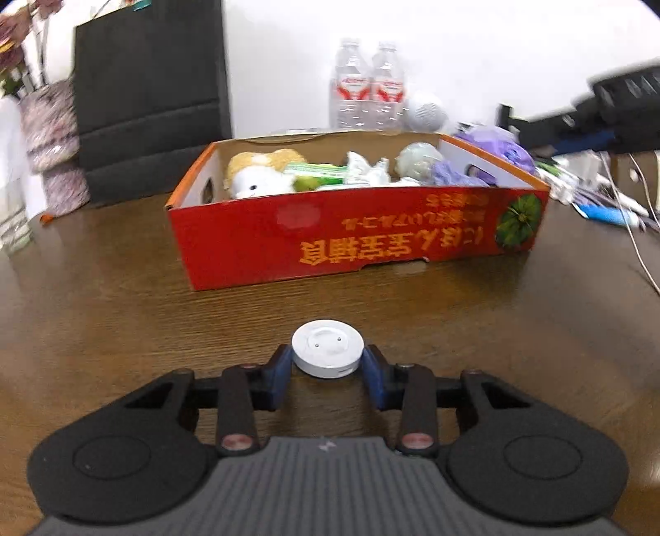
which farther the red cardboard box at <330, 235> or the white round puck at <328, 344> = The red cardboard box.
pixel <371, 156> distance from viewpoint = 15.8 inches.
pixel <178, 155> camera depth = 15.3 inches.
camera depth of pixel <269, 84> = 18.0 inches.
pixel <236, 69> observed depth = 16.8 inches.
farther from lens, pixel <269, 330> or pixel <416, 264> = Pixel <416, 264>.
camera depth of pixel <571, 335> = 6.9 inches.
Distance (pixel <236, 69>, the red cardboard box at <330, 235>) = 16.7 inches.
